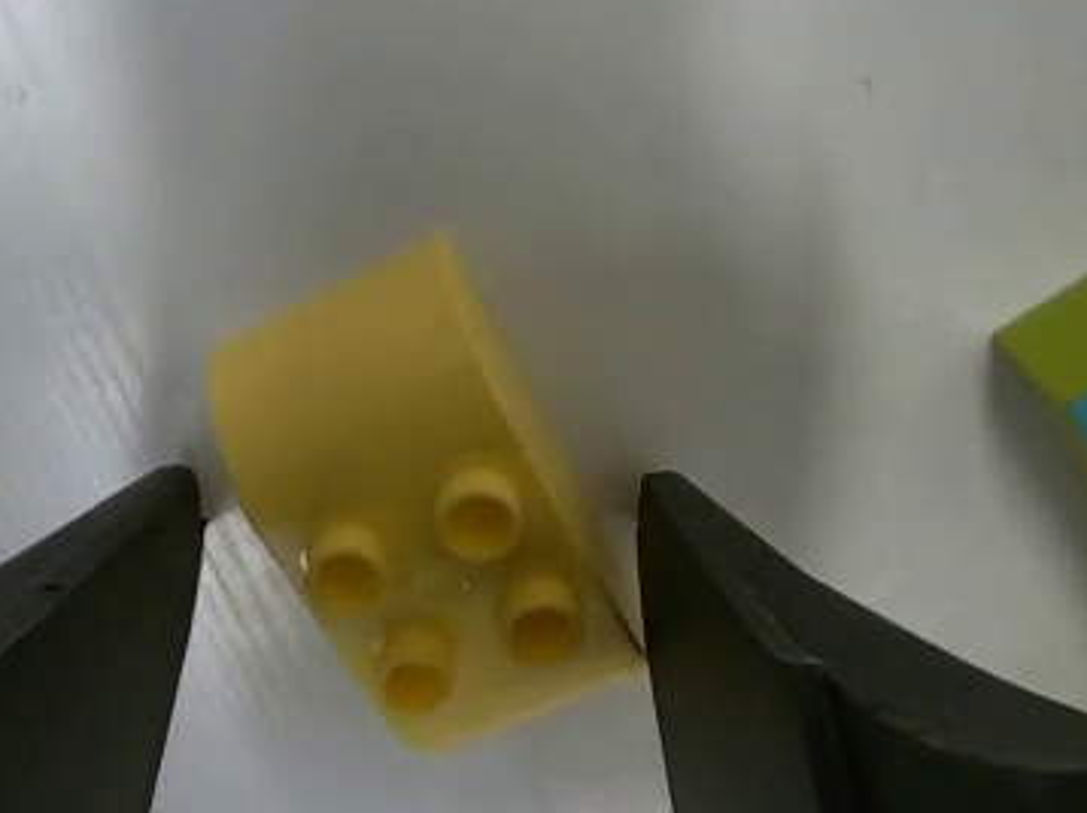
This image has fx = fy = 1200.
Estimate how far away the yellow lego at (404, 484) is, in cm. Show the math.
Real size ≈ 5.5 cm
Endpoints: (310, 302), (525, 717)
Size in pixels = √((525 - 310)² + (717 - 302)²) = 467 px
Distance = focal length · real size / size in pixels = 1200 · 5.5 / 467 = 14.1 cm
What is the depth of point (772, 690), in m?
0.08
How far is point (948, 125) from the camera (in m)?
0.13
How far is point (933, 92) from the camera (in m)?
0.13
